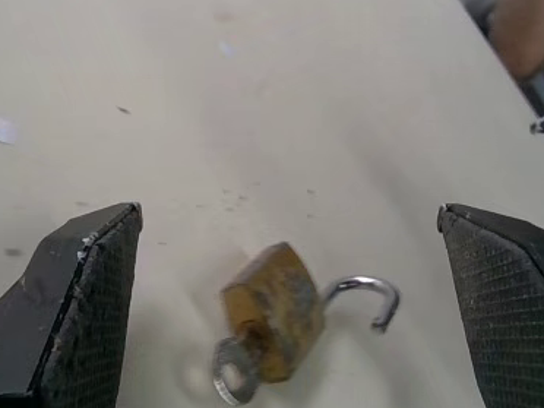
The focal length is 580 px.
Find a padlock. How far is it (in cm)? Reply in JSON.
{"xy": [274, 306], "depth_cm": 12.5}
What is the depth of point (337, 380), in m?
0.145
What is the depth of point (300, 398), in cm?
13.3
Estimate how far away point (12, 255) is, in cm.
9.7
